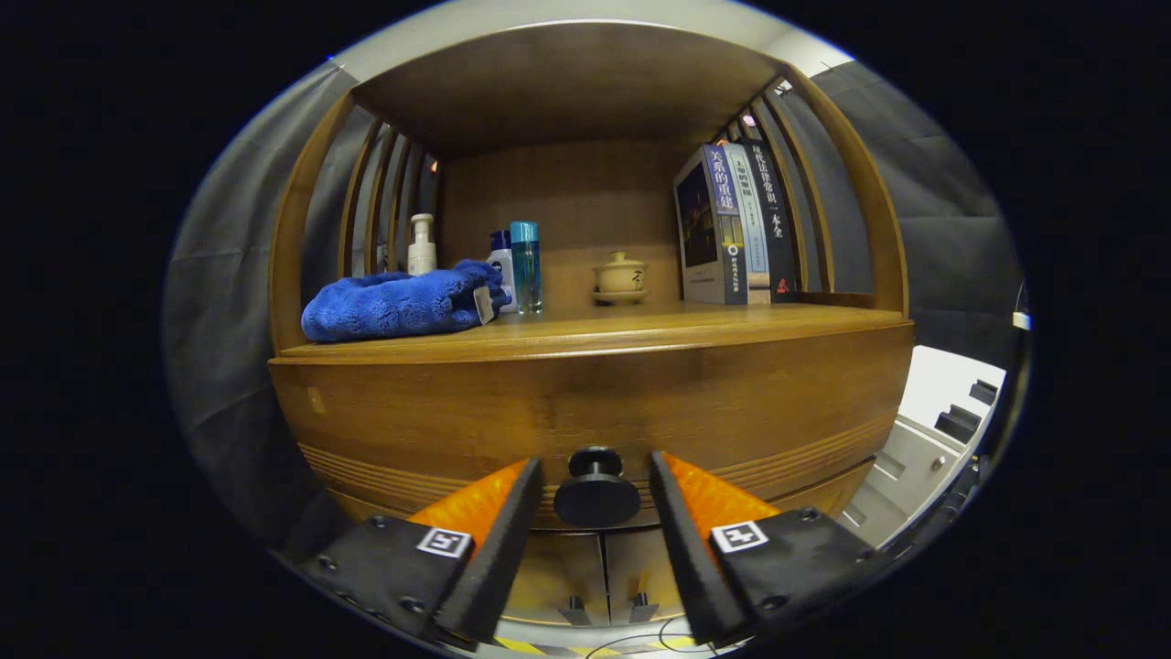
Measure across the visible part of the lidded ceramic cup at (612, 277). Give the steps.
Actual size ~ 7.0 cm
Endpoints: (596, 278), (644, 277)
Apparent size = sqrt((644 - 596)**2 + (278 - 277)**2) = 48 px
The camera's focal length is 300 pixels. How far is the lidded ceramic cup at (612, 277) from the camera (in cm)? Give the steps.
Distance = focal length * actual size / apparent size = 300 * 7.0 / 48 = 43.8 cm
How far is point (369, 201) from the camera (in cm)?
26.0
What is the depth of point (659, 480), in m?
0.12
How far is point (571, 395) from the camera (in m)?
0.15
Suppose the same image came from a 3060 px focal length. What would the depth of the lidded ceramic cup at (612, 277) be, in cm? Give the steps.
Distance = focal length * actual size / apparent size = 3060 * 7.0 / 48 = 446.2 cm
